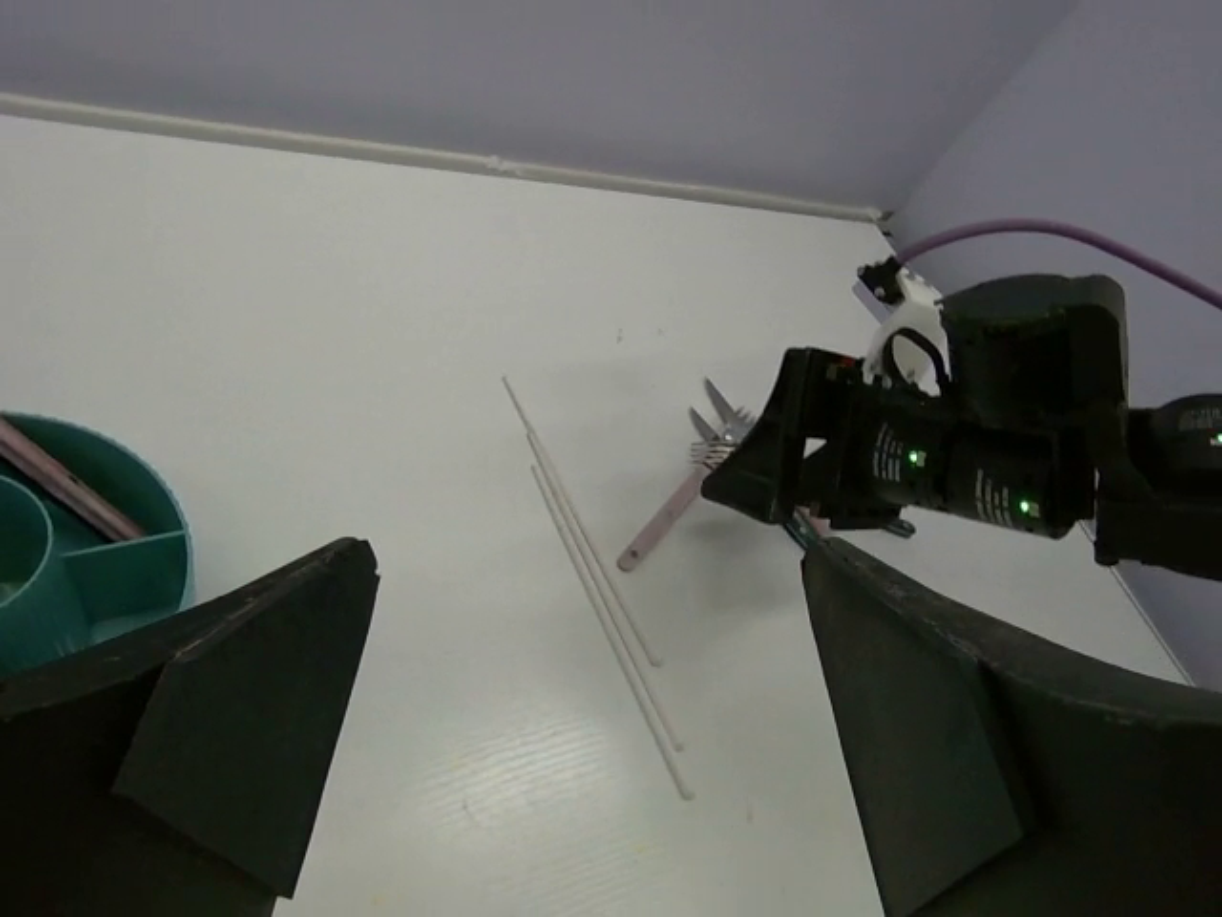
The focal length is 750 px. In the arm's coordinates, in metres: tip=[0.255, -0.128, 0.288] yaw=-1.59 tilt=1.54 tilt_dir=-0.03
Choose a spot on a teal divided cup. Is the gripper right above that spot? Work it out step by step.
Teal divided cup: at (115, 562)
Spot straight below the gripper: (380, 831)
Offset right in the image ≈ -0.129 m
Offset up in the image ≈ 0.073 m
Image right, in the arm's axes = (cos(yaw), sin(yaw)) = (cos(-1.59), sin(-1.59)) = (-0.019, -1.000)
Image up, in the arm's axes = (-sin(yaw), cos(yaw)) = (1.000, -0.019)
Move = offset right · image right + offset up · image up = -0.129 · (-0.019, -1.000) + 0.073 · (1.000, -0.019) = (0.075, 0.128) m
Target = tip + move = (0.255, -0.128) + (0.075, 0.128) = (0.330, 0.000) m
Length of the move = √(0.075² + 0.128²) = 0.148 m
Lined up (within 0.02 m)? 0.148 ≥ 0.02, so no
